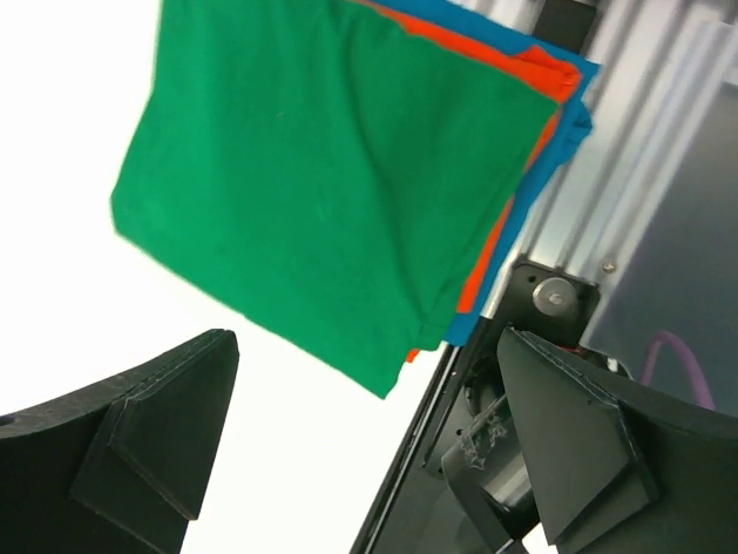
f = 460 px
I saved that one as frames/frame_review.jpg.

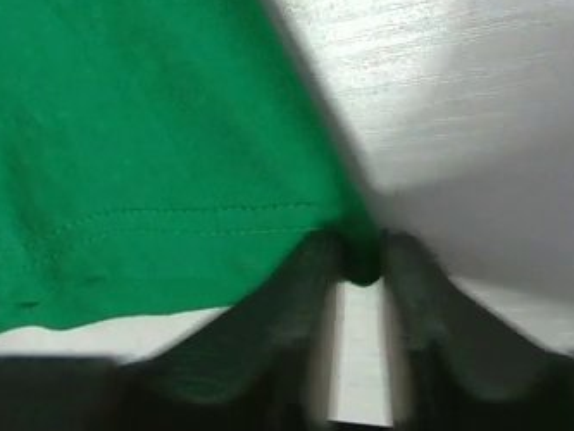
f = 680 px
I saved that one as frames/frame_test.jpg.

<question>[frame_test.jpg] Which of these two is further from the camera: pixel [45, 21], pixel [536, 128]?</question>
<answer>pixel [45, 21]</answer>
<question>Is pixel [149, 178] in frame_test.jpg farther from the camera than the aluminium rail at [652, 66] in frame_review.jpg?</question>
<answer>no</answer>
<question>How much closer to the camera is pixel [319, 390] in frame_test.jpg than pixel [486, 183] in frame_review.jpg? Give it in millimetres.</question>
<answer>198 mm</answer>
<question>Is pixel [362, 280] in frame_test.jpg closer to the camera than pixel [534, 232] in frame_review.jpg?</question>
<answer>yes</answer>
